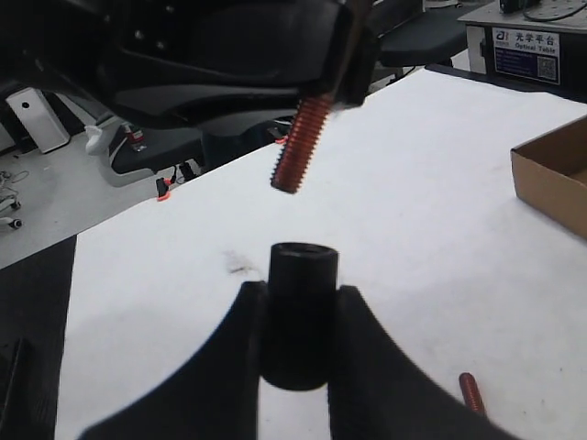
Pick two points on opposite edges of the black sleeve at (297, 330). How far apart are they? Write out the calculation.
Real size ≈ 3.4 cm
Edge pixels: (291, 390), (307, 243)
Size in pixels = √((307 − 291)² + (390 − 243)²) = 148 px
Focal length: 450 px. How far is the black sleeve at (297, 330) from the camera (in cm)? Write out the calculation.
Depth = focal length × real size / size in pixels = 450 × 3.4 / 148 = 10.3 cm
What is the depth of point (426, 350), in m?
0.304
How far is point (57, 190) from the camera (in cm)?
306.4
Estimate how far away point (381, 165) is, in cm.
52.3
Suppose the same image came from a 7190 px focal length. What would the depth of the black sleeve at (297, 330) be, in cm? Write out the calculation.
Depth = focal length × real size / size in pixels = 7190 × 3.4 / 148 = 165.2 cm
